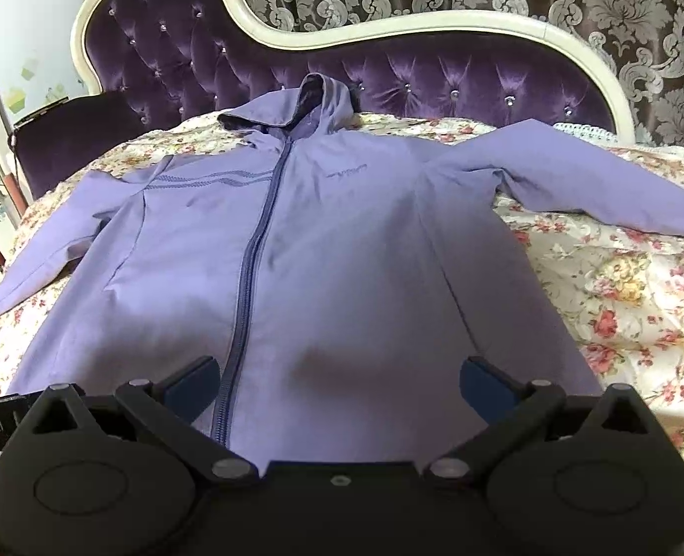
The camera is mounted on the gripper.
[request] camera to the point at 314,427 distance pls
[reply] 18.2 cm.
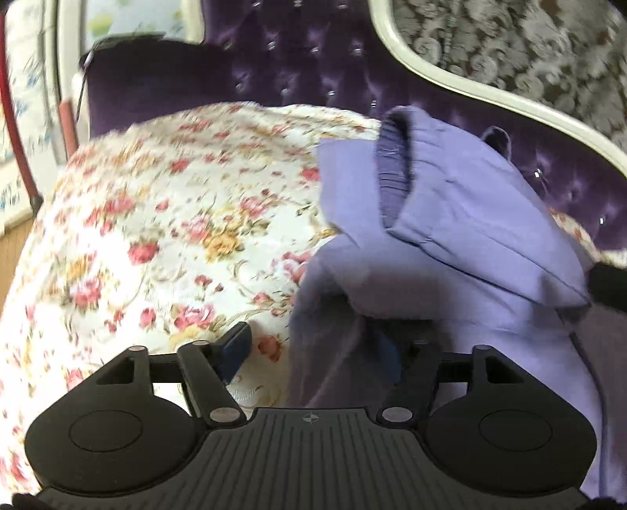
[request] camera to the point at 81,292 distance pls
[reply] 16.3 cm.
